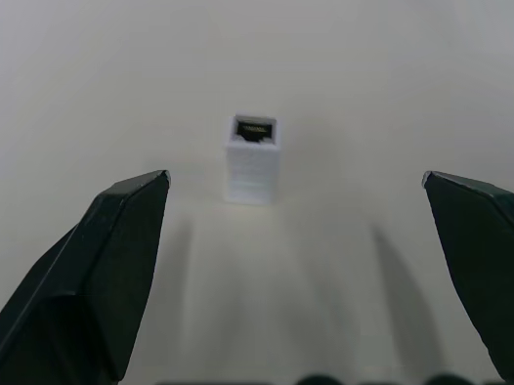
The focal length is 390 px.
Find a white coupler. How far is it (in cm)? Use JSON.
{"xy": [252, 160], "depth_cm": 14.2}
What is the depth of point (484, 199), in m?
0.077
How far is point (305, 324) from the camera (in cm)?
12.4
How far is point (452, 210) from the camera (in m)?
0.090
